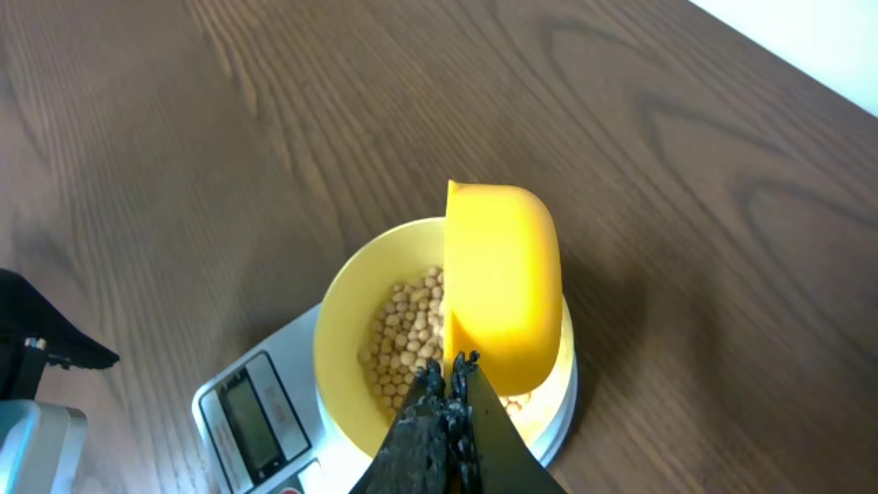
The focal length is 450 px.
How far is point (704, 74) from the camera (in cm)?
33.9
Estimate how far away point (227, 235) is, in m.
0.346
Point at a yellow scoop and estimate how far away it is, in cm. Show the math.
Location: (501, 239)
Edge pixels: (502, 185), (502, 394)
Apparent span = 394 - 185 = 209 px
Real span ≈ 5.6 cm
Distance = focal length * real span / apparent span = 450 * 5.6 / 209 = 12.1 cm
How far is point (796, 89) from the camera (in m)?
0.322
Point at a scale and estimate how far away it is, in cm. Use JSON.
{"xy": [279, 446], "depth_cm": 25.8}
